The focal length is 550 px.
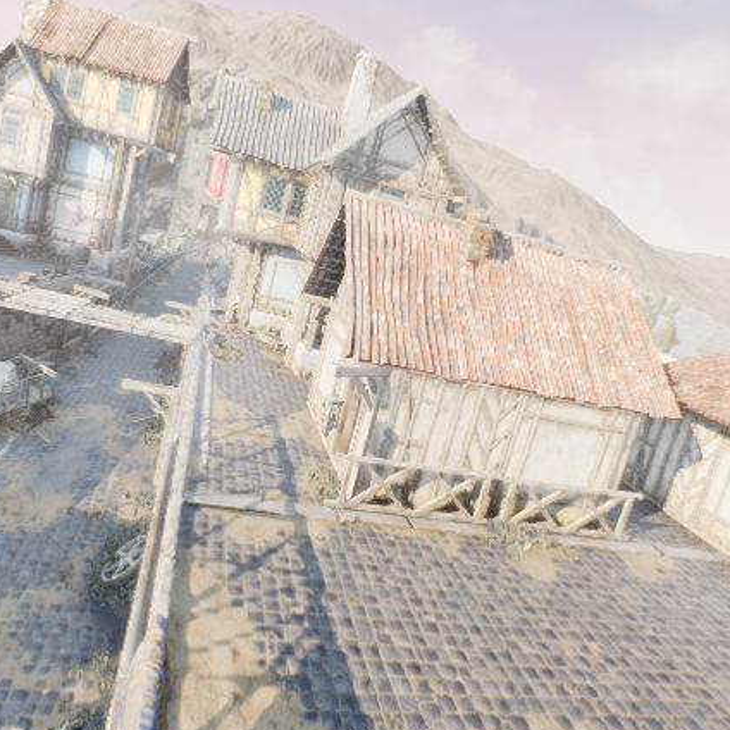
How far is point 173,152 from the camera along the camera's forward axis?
30075 mm

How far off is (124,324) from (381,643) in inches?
577

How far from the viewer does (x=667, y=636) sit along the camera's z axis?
32.1ft

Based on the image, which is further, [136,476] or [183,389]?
[136,476]

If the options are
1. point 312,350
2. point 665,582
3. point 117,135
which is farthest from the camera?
point 117,135

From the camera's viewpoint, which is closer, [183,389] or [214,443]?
[214,443]

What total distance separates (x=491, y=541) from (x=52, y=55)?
2885cm

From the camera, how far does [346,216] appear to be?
465 inches

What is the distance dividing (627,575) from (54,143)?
96.5ft

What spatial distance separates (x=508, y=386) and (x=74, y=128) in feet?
87.5

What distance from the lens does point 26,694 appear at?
9.28 metres

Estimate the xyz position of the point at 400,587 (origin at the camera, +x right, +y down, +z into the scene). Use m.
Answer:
(0.54, 3.44, 9.02)

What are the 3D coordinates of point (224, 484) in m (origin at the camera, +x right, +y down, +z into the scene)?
(-2.66, 2.21, 10.58)

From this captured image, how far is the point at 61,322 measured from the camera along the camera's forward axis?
79.1ft

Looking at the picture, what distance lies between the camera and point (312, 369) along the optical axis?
743 inches

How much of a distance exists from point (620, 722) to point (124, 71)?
29.9 metres

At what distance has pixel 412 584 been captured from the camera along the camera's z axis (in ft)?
30.2

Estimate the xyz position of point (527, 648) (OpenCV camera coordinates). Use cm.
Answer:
(234, 404, 849)

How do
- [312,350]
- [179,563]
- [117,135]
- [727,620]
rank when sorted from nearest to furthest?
[179,563] → [727,620] → [312,350] → [117,135]

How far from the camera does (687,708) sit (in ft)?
26.9

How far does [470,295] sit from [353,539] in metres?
5.59

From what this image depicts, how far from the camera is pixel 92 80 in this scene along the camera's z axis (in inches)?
1008

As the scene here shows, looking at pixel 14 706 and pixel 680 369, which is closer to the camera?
pixel 14 706
